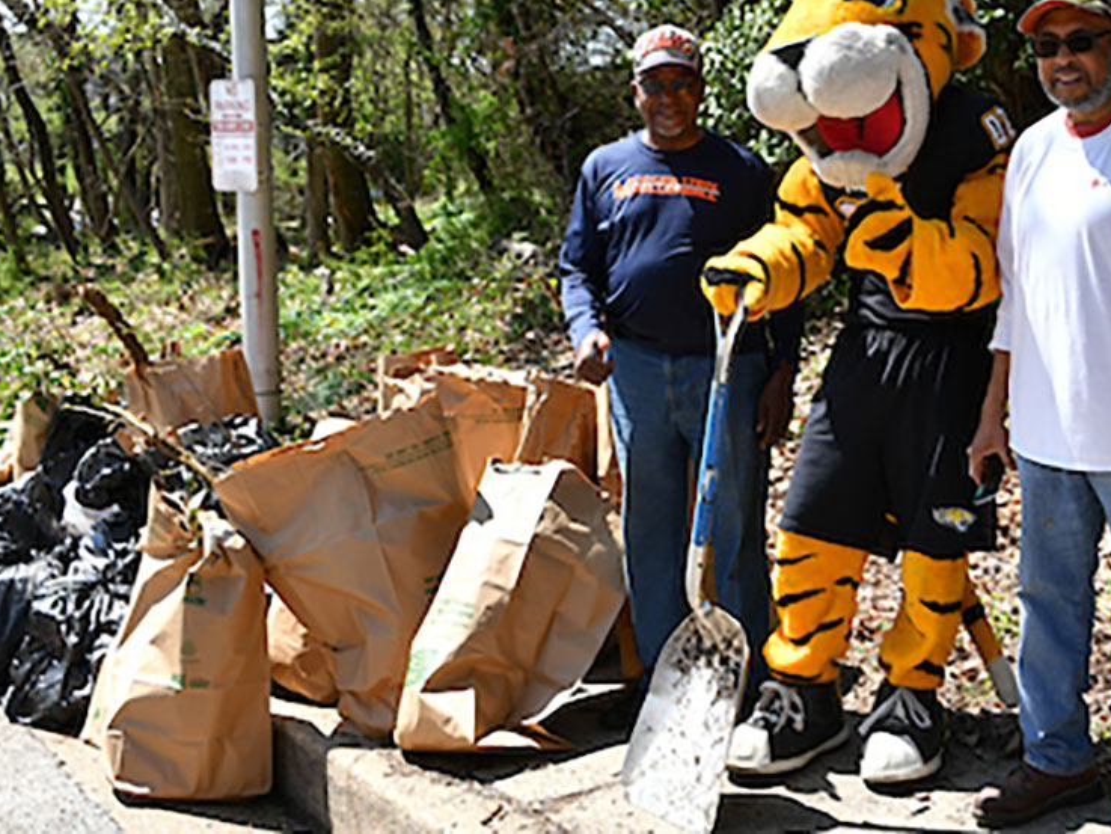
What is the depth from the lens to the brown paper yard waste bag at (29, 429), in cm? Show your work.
Edges: (38, 391), (15, 479)
Actual span across the view ≈ 35.8 cm
Span in pixels = √((38 - 15)² + (479 - 391)²) = 91 px
Focal length ≈ 1300 px
Depth = focal length · actual span / span in pixels = 1300 · 35.8 / 91 = 511.4 cm
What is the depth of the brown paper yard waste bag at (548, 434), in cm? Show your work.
Edges: (553, 375), (532, 463)
Actual span across the view ≈ 29.7 cm
Span in pixels = √((553 - 532)² + (463 - 375)²) = 90 px
Depth = focal length · actual span / span in pixels = 1300 · 29.7 / 90 = 429.0 cm
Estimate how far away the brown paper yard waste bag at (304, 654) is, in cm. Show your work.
Edges: (272, 594), (334, 704)
Actual span across the view ≈ 39.4 cm
Span in pixels = √((334 - 272)² + (704 - 594)²) = 126 px
Depth = focal length · actual span / span in pixels = 1300 · 39.4 / 126 = 406.5 cm
